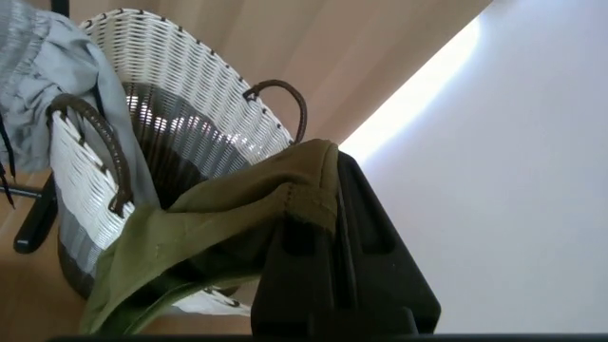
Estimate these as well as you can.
* **spatial distance point x=61, y=145 to point x=148, y=70 (meters):** 0.30
* **point x=143, y=64 camera range (meters):** 0.58
* **point x=384, y=120 range from camera (meters):** 0.91
* **proximity winner point x=436, y=184 vs point x=17, y=271:** point x=17, y=271
